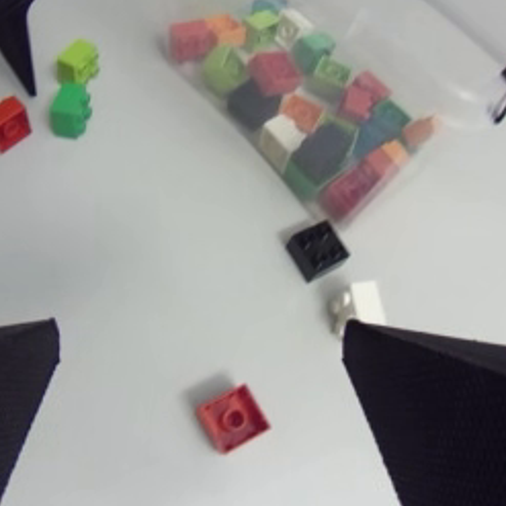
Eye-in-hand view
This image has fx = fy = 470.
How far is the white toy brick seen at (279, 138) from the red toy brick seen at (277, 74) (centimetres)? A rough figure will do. Around 5cm.
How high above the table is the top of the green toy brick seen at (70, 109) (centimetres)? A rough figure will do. Around 3cm.
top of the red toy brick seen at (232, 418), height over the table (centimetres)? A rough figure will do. Around 2cm.
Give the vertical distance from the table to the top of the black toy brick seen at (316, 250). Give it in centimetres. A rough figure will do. Around 2cm.
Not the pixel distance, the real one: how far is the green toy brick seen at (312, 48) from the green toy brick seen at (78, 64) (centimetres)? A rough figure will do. Around 20cm.
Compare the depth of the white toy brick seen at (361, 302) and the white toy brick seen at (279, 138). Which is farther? The white toy brick seen at (279, 138).
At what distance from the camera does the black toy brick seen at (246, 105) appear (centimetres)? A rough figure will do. Around 34cm.
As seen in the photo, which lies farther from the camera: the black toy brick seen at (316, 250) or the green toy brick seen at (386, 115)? The black toy brick.
